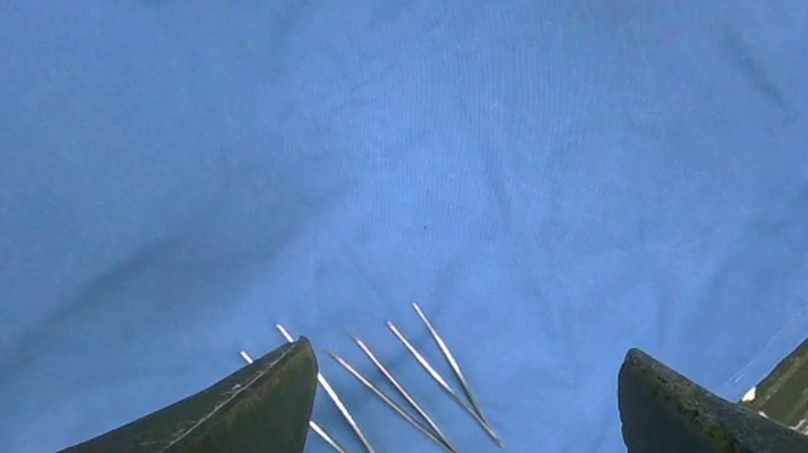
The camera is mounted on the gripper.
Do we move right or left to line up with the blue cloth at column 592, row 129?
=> right
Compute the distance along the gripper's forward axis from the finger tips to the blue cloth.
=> roughly 191 millimeters
